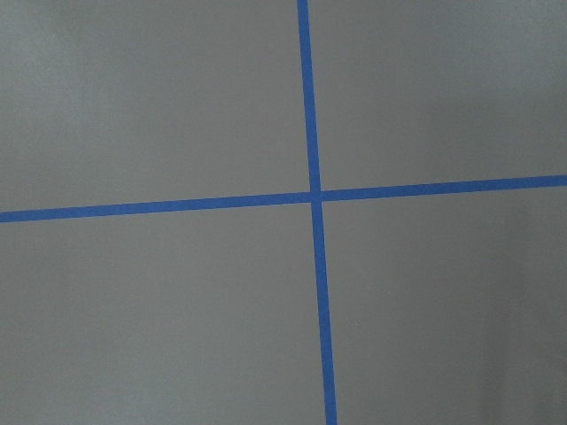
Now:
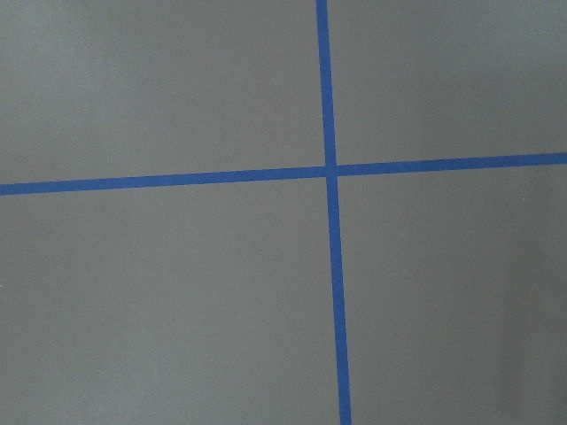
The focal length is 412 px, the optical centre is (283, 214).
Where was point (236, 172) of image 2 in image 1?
[223, 198]
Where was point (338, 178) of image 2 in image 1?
[323, 203]
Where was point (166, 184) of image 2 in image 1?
[156, 211]
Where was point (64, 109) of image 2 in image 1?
[56, 138]
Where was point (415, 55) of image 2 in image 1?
[395, 84]
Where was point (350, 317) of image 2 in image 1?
[336, 338]
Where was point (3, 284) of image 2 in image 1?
out of view
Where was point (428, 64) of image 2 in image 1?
[408, 92]
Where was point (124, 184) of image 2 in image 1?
[115, 211]
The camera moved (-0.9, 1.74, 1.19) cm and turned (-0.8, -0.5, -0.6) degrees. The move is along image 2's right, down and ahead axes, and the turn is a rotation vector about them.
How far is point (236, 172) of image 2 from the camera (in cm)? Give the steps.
In image 1: (223, 198)
Lens distortion: small
Corrected for the turn = (223, 198) rotated by (0.8, 0.5, 0.6) degrees = (227, 192)
Disparity in y = 192 - 172 = 20 px
Pixels from centre = 192 - 214 = -22 px
Depth = (focal length · move down - pixels from centre · move ahead) / disparity = (412 · 1.74 - (-22) · 1.19) / 20 = (716.88 - (-26.18)) / 20 = 743.06 / 20 = 37.2 cm
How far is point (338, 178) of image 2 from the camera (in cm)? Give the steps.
In image 1: (323, 203)
Lens distortion: small
Corrected for the turn = (323, 203) rotated by (0.8, 0.5, 0.6) degrees = (327, 198)
Disparity in y = 198 - 178 = 20 px
Pixels from centre = 198 - 214 = -16 px
Depth = (focal length · move down - pixels from centre · move ahead) / disparity = (412 · 1.74 - (-16) · 1.19) / 20 = (716.88 - (-19.04)) / 20 = 735.92 / 20 = 36.8 cm
